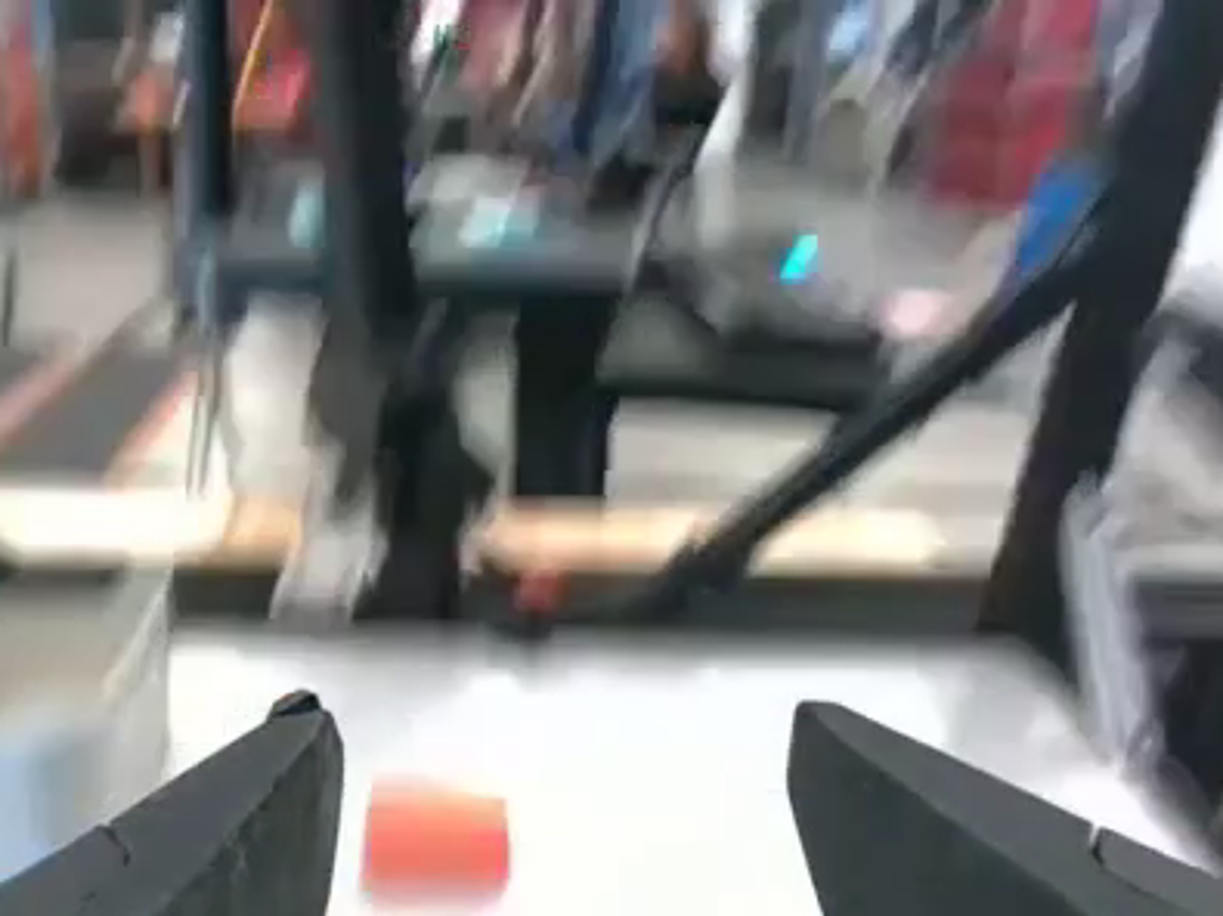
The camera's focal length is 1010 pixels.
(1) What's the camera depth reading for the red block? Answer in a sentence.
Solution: The z-distance from the camera to the red block is 407 millimetres.
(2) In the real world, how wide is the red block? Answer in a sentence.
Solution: Measured across, the red block comes to 59 millimetres.
